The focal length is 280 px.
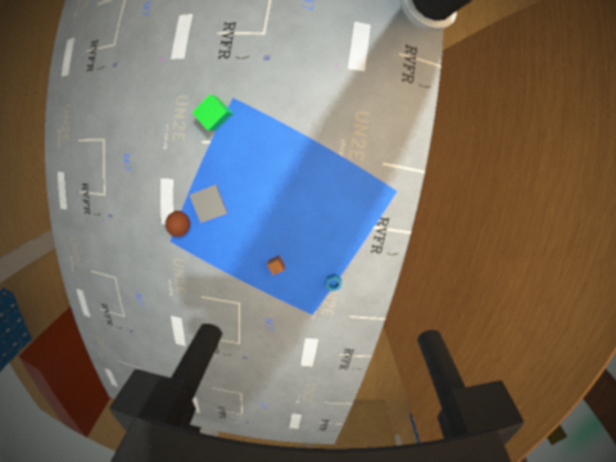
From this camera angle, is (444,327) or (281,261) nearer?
(281,261)

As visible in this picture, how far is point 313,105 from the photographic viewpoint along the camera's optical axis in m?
0.373

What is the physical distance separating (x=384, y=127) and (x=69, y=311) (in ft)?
8.134

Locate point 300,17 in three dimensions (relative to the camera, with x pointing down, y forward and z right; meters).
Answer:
(-0.317, 0.325, -0.011)

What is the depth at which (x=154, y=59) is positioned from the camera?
1.118ft

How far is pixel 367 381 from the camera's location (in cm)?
178.9

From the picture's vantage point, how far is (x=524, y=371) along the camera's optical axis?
386 millimetres

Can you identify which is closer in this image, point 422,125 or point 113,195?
point 422,125

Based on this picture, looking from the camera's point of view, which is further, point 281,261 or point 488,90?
point 488,90

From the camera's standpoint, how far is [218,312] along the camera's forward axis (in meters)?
0.493

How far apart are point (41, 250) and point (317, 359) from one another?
197.4cm

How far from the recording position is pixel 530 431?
304 millimetres

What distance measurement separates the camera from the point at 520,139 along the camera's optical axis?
48.8 centimetres

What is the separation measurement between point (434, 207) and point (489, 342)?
1.787 feet

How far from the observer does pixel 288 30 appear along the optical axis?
0.333 m

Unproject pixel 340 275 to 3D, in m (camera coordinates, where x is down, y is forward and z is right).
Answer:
(0.075, 0.462, 0.055)

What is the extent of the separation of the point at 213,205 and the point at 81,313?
0.506 metres
